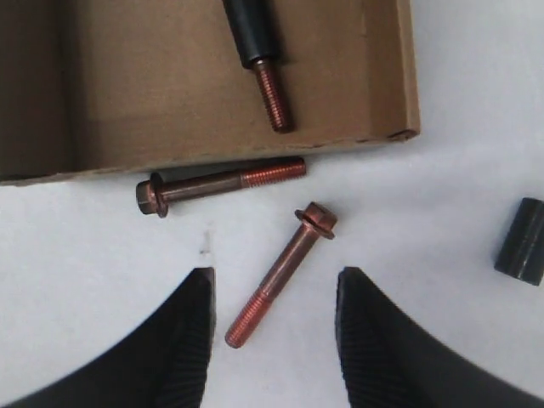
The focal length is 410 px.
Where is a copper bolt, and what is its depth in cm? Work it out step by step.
Location: (318, 220)
Edge pixels: (236, 318), (327, 210)
Span in pixels = √((327 - 236)² + (318 - 210)²) = 141 px
Real span ≈ 6.6 cm
Distance from the camera = focal length × real span / span in pixels = 410 × 6.6 / 141 = 19.2 cm
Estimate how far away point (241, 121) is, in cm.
19.8
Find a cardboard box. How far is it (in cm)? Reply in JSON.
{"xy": [116, 85], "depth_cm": 20.0}
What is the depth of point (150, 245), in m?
0.20
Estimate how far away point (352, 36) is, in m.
0.20
